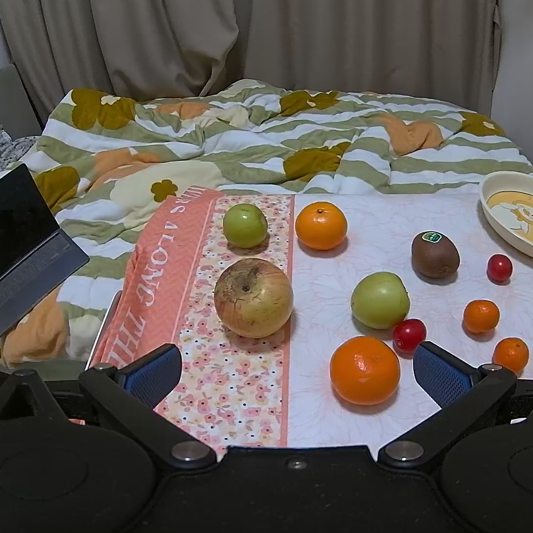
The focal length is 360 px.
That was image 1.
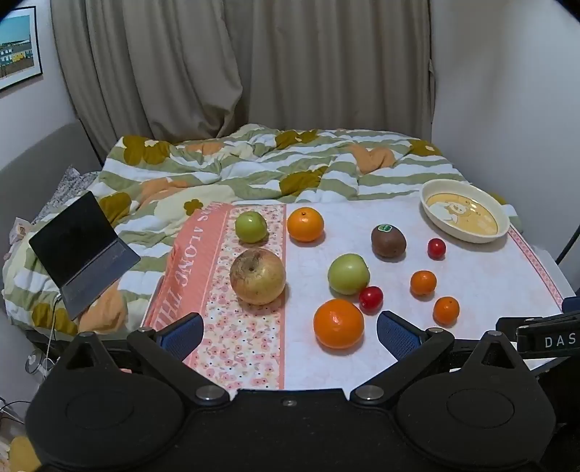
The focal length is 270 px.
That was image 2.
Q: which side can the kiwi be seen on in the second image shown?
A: Right.
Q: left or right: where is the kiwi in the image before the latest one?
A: Right.
